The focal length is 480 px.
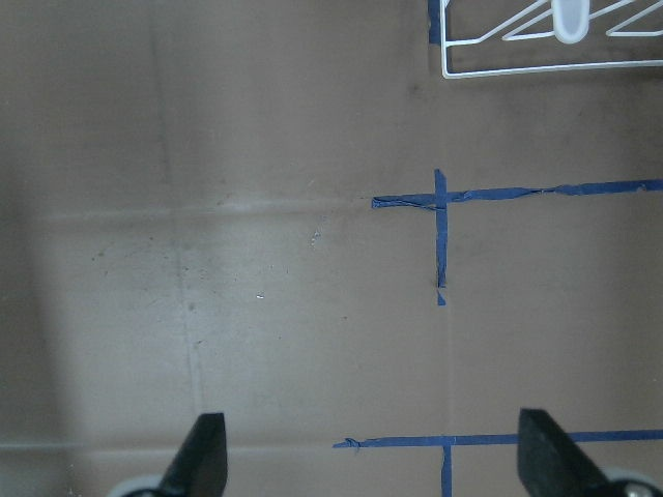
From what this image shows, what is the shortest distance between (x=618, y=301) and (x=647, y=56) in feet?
0.72

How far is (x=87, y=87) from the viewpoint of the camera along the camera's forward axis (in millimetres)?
447

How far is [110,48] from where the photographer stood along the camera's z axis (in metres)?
0.44

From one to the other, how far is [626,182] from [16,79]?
57.0 cm

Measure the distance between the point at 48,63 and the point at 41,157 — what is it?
87 millimetres

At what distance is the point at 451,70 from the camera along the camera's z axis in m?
0.42

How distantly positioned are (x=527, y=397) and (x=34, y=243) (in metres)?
0.51

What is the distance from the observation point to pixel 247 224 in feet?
1.50

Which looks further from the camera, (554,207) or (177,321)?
(177,321)

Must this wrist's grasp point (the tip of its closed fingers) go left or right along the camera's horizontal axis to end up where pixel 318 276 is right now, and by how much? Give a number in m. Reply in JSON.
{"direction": "left", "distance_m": 0.026}

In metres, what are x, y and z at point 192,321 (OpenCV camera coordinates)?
(-0.140, 0.072, 0.476)

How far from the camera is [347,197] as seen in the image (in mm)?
448

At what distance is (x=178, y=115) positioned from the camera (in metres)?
0.45

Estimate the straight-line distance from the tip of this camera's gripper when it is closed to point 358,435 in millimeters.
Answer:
349

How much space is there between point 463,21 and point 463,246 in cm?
19.9

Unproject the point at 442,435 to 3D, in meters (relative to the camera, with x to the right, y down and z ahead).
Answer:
(0.108, 0.186, 0.478)

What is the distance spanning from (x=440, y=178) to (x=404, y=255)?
78mm

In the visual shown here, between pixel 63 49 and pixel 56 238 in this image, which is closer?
pixel 63 49

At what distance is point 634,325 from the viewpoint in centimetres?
45.0

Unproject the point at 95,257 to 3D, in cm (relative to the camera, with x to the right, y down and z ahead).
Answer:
(-23.3, 0.9, 47.2)

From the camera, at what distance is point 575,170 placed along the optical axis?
0.43 metres

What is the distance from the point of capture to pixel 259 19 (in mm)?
428

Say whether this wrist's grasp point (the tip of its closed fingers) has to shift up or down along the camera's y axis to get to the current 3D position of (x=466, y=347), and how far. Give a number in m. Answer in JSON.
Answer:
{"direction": "down", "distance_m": 0.037}

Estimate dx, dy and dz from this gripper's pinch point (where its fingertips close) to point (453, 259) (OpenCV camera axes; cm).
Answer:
(10.0, -4.8, 29.1)
